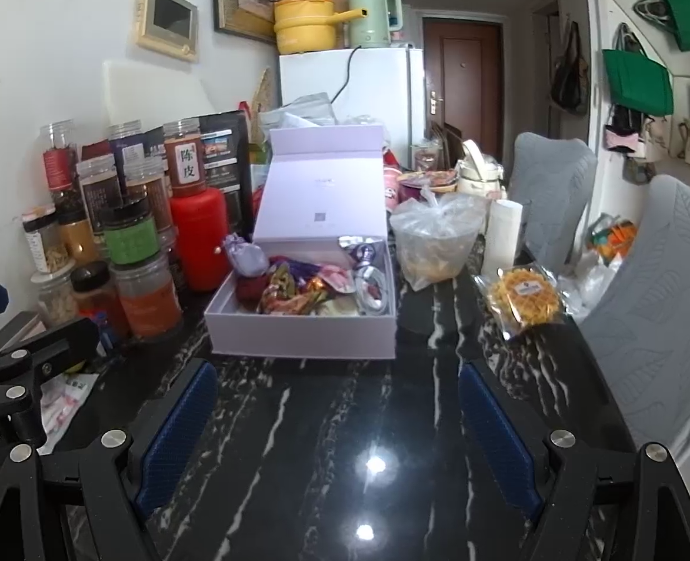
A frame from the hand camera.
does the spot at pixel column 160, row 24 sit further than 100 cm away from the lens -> nope
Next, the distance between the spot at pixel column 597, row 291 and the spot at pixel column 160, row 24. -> 204.6 cm
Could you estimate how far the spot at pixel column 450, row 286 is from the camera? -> 55.0 cm
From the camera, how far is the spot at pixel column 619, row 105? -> 139.1 cm
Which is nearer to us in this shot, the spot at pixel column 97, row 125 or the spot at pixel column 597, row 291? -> the spot at pixel column 97, row 125
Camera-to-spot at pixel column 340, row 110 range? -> 116.3 cm
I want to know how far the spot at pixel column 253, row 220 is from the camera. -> 66.4 cm
